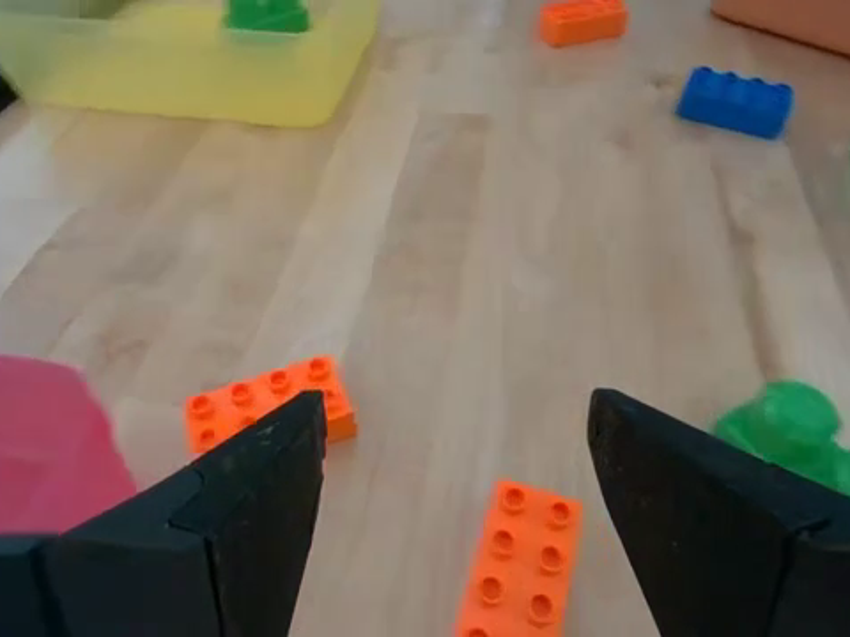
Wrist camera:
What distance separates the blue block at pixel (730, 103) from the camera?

14.1 in.

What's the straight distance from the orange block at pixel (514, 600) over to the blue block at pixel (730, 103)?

13.2 in.

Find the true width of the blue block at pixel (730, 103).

1.3 in.

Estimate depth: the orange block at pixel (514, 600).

7.2 in.

